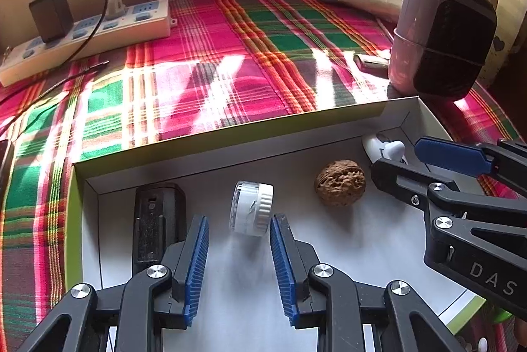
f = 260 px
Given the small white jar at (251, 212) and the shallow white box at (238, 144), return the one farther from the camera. That's the shallow white box.
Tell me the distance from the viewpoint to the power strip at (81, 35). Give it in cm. Approximately 23.7cm.
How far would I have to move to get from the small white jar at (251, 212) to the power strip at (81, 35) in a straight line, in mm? Somewhere around 281mm.
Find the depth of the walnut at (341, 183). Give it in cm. About 13.1cm from the camera.
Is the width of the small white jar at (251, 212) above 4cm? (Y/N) N
